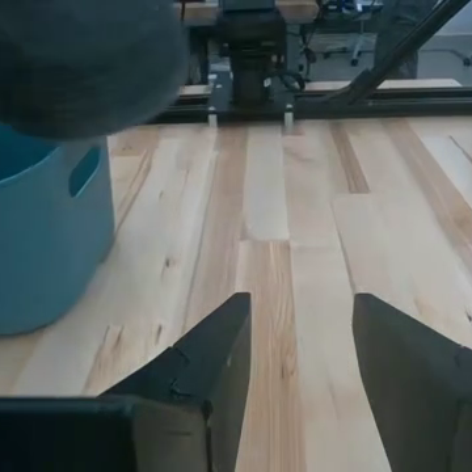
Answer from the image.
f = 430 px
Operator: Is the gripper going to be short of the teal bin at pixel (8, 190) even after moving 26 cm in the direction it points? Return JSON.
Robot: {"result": false}
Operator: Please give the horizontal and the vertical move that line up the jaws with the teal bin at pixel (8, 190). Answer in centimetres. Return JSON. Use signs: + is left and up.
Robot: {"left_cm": 15.1, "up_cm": 0.2}
